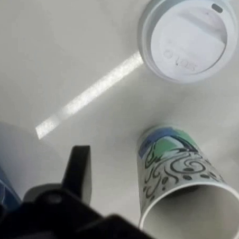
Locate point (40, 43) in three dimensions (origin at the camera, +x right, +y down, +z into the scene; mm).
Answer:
(-70, -68, 344)

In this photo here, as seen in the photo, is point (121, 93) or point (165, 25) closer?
point (165, 25)

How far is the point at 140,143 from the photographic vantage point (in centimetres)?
39.6

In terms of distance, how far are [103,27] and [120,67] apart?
4.3 centimetres

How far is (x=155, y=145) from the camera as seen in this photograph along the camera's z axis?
36.5 centimetres

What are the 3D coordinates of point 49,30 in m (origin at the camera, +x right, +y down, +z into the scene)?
(-0.061, -0.078, 0.339)

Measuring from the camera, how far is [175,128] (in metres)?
0.396

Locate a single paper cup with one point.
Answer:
(191, 187)

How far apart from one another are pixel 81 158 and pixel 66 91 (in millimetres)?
232

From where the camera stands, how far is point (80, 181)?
12.9cm

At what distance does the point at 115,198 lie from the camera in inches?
17.40

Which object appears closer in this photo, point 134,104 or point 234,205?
point 234,205

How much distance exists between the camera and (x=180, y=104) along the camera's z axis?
390 mm

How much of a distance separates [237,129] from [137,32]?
0.508 feet

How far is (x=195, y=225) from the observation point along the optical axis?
0.357 m

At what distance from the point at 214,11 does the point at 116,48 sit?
0.302 ft

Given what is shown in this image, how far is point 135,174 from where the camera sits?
1.406 feet

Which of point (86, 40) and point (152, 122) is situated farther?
point (152, 122)
